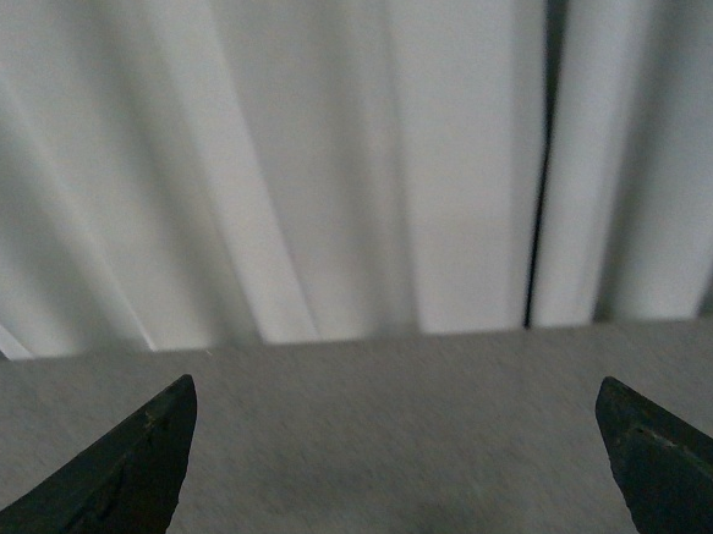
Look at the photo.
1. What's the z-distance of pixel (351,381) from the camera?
Approximately 517 mm.
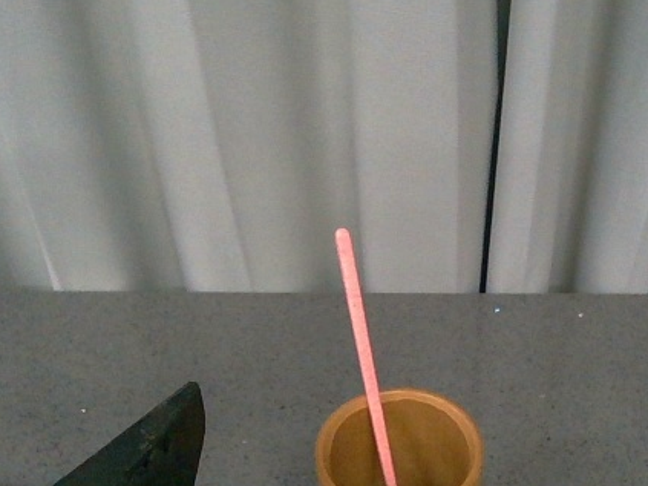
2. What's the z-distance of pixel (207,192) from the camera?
Approximately 605 mm.
